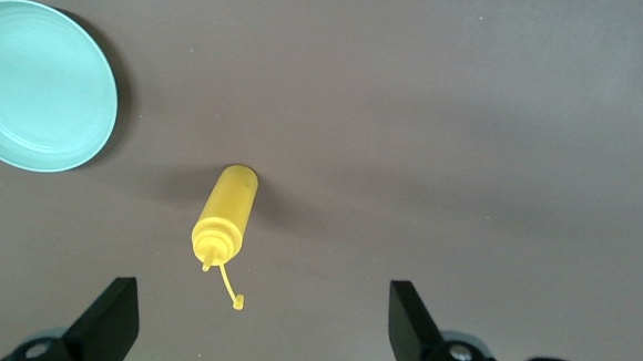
- remaining gripper advance to the yellow bottle: 9 inches
- required lateral move for the yellow bottle: Left
